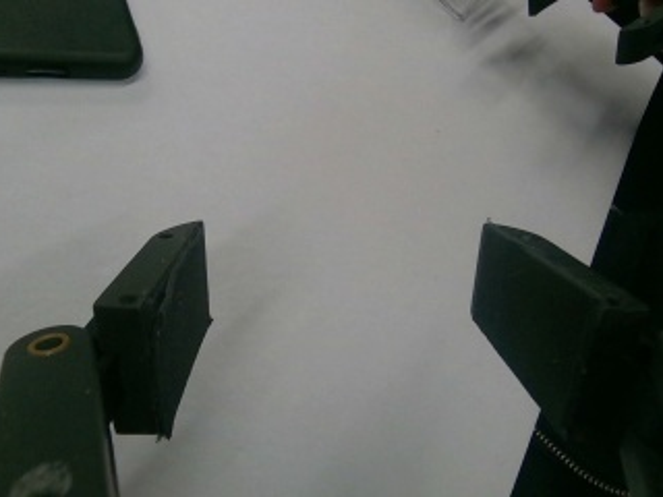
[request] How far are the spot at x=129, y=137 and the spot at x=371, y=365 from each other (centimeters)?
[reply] The 3D distance between the spot at x=129, y=137 and the spot at x=371, y=365 comes to 12.9 cm.
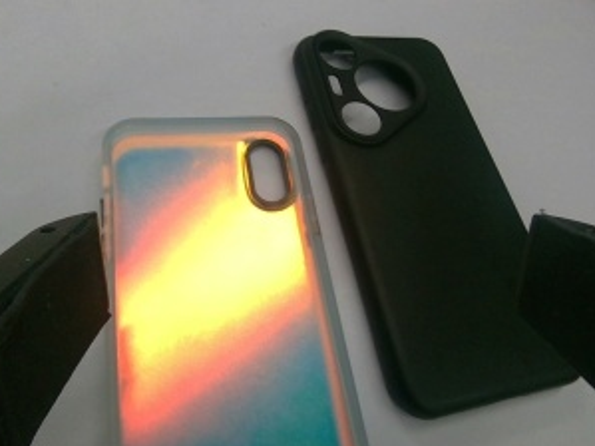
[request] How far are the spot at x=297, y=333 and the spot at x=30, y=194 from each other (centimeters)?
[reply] The 3D distance between the spot at x=297, y=333 and the spot at x=30, y=194 comes to 10.4 cm.
